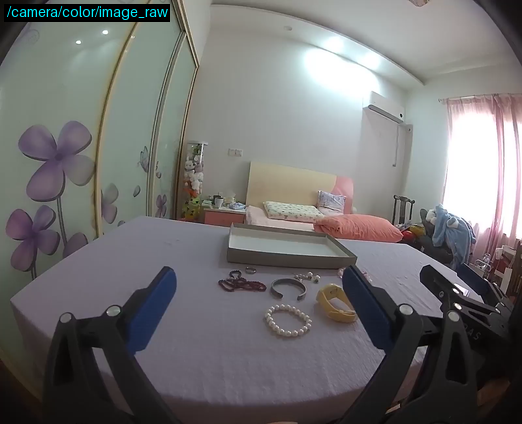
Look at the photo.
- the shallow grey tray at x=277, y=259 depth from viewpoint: 0.4 m.
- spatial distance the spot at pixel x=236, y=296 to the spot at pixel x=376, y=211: 3.2 m.
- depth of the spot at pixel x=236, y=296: 0.3 m.
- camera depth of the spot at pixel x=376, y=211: 2.9 m.
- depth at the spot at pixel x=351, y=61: 2.3 m.
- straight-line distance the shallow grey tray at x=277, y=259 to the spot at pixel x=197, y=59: 2.6 m.
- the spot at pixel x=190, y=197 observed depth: 2.3 m.
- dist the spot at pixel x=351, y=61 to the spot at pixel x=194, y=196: 3.2 m.
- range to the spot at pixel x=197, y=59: 1.9 m.
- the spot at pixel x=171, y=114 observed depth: 1.7 m.
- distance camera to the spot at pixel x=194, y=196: 2.3 m.
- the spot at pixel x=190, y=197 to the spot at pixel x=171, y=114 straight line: 1.0 m.
